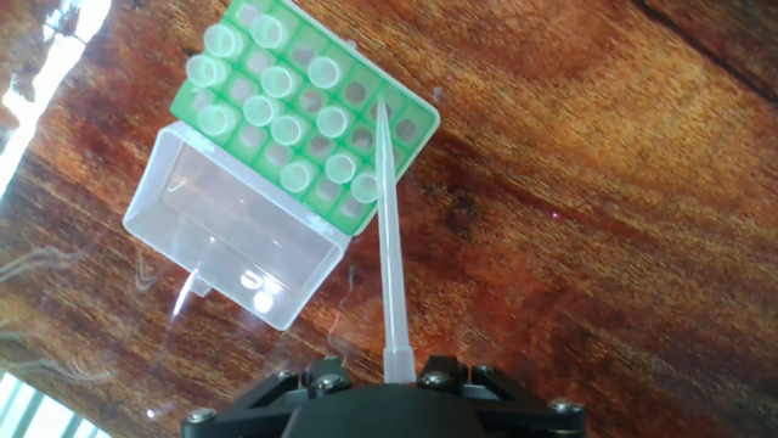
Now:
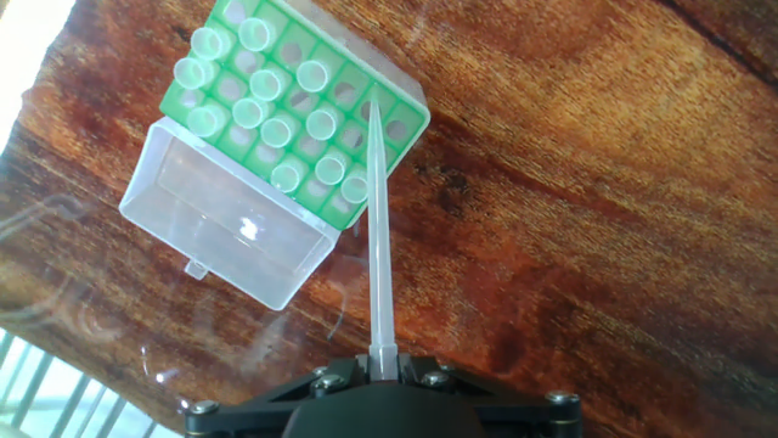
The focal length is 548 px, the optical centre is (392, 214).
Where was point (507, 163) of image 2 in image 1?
[514, 183]
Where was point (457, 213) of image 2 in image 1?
[465, 235]
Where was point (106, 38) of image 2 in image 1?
[116, 60]
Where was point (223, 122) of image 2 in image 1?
[233, 123]
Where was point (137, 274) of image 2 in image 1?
[137, 303]
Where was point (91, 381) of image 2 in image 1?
[83, 420]
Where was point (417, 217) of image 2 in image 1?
[424, 239]
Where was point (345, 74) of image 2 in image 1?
[356, 74]
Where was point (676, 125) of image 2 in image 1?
[681, 143]
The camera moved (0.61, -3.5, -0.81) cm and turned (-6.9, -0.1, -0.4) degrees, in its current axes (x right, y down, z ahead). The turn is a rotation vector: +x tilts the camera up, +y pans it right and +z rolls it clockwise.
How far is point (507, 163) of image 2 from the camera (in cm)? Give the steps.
Same point in image 1: (514, 183)
Lens distortion: small
Without the rotation = (514, 183) rotated by (6.9, 0.1, 0.4) degrees = (517, 117)
Disparity in y = 117 - 163 = -46 px
Pixels from centre = 117 - 214 = -97 px
Depth = (focal length * move down - pixels from centre * move ahead) / disparity = (548 * (-3.5) - (-97) * (-0.81)) / (-46) = (-1918 - 78.57) / (-46) = -1996.57 / (-46) = 43.4 cm
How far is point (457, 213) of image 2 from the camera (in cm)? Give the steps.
Same point in image 1: (465, 235)
Lens distortion: small
Without the rotation = (465, 235) rotated by (6.9, 0.1, 0.4) degrees = (466, 169)
Disparity in y = 169 - 213 = -44 px
Pixels from centre = 169 - 214 = -45 px
Depth = (focal length * move down - pixels from centre * move ahead) / disparity = (548 * (-3.5) - (-45) * (-0.81)) / (-44) = (-1918 - 36.45) / (-44) = -1954.45 / (-44) = 44.4 cm
